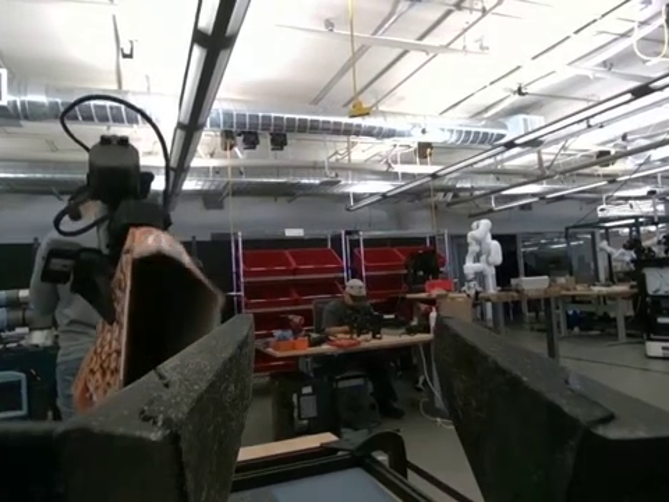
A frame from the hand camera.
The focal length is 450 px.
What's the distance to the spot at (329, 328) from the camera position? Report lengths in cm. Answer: around 341.3cm
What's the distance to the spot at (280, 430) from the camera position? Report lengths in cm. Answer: around 294.8cm
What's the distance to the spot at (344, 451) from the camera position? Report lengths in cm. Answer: around 76.1cm
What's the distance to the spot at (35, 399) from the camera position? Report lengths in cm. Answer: around 215.2cm
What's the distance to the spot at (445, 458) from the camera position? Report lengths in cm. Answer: around 272.4cm
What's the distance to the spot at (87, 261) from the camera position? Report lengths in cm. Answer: around 48.0cm
